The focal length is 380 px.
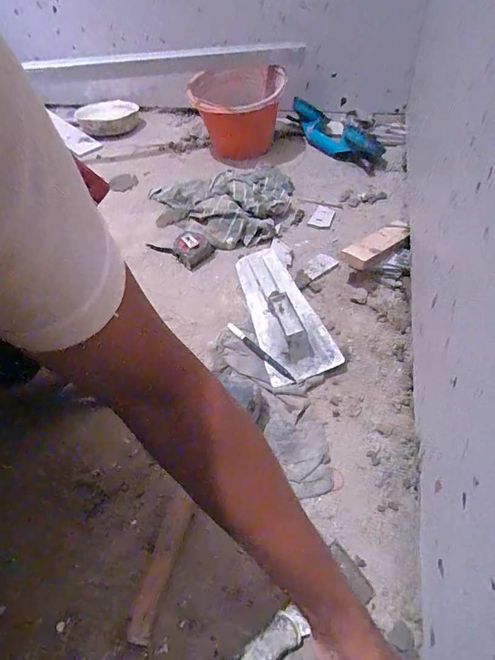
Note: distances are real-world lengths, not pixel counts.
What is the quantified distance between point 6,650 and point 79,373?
34.5 centimetres

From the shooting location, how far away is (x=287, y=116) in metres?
1.089

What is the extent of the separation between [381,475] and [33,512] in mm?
427

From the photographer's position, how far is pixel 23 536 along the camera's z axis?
17.69 inches

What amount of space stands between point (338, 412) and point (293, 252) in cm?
34.9

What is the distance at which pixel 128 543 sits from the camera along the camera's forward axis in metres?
0.458

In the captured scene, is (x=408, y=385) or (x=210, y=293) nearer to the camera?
(x=408, y=385)

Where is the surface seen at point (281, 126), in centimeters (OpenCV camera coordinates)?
(9.6, -58.0, 109.4)

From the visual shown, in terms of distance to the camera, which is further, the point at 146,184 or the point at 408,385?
the point at 146,184

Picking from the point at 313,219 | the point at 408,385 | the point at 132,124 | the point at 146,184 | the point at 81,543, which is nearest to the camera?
the point at 81,543

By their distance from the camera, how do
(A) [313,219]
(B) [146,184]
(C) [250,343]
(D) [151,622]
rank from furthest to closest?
(B) [146,184], (A) [313,219], (C) [250,343], (D) [151,622]

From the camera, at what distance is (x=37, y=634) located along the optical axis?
1.319ft

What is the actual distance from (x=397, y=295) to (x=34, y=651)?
2.217 ft

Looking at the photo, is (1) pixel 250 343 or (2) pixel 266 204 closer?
(1) pixel 250 343

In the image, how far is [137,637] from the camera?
1.316 feet

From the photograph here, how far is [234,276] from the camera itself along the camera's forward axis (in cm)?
72.8

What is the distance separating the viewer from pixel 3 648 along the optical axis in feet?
1.291

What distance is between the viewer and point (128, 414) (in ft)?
0.967

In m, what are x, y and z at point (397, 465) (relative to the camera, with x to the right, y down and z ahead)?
(0.189, 0.172, 0.486)

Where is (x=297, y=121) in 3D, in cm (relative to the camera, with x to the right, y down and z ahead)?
(13.7, -57.0, 105.1)

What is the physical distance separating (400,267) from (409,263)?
17 mm

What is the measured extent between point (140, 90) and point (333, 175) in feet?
2.297

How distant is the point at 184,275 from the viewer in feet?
2.448
